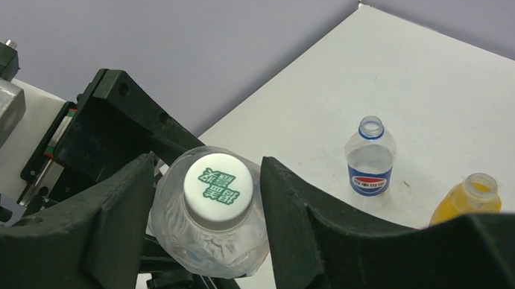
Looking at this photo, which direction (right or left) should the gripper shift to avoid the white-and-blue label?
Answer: Left.
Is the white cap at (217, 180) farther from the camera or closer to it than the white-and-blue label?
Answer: Closer.
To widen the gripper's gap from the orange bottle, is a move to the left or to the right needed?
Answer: Left.
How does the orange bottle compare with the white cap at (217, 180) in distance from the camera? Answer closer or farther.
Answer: Farther.
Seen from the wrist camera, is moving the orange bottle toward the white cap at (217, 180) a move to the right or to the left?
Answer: Left.
